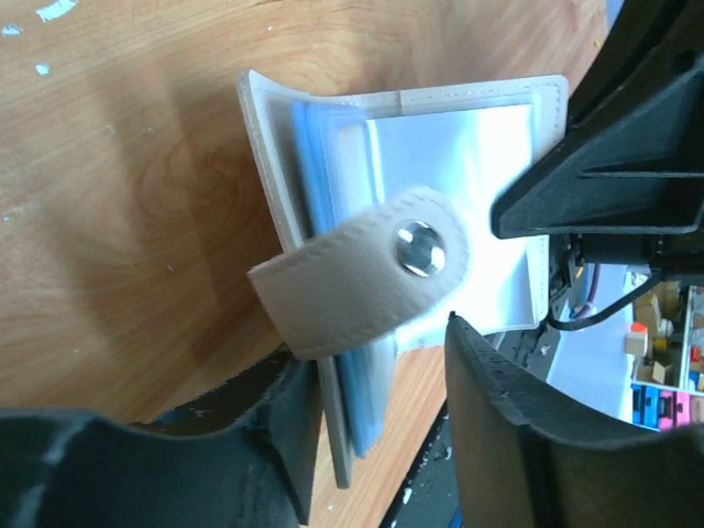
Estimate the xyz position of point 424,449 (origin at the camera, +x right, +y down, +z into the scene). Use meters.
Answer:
(0.037, 0.094, 0.237)

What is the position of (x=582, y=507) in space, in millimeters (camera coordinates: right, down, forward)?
(24, 25, 46)

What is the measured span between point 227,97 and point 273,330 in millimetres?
71

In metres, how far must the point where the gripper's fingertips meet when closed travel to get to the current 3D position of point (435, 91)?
0.080

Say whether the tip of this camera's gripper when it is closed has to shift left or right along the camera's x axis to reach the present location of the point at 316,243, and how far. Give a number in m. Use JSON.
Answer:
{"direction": "left", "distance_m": 0.018}

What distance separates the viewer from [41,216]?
10.3 centimetres

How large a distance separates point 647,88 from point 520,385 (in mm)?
122

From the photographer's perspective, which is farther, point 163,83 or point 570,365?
point 570,365

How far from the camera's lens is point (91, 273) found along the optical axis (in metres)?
0.111

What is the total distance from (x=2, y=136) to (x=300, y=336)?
0.069 metres

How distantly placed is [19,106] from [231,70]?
0.179ft

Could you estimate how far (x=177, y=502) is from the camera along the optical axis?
0.158 ft

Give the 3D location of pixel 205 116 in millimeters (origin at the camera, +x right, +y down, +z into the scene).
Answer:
(-39, -40, 131)

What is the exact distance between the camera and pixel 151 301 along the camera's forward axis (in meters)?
0.122

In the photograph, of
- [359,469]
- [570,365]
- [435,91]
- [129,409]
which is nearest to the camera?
[129,409]

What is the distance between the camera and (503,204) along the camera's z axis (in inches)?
6.70

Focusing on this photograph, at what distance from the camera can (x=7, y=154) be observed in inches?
3.86

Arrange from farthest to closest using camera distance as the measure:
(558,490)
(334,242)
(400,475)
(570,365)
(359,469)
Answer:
1. (570,365)
2. (400,475)
3. (359,469)
4. (334,242)
5. (558,490)

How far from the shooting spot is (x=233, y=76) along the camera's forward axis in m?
0.137

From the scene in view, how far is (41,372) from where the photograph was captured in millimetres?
104

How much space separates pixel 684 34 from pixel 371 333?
142 mm

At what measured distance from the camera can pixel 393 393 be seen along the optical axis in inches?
8.30

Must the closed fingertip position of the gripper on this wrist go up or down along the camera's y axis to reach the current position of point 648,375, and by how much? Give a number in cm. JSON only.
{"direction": "down", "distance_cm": 97.9}

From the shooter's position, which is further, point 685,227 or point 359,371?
point 685,227

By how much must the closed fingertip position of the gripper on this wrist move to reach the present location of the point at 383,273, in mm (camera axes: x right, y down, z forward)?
(-5, -17, -56)

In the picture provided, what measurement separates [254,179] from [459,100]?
74mm

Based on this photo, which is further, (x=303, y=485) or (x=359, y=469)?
(x=359, y=469)
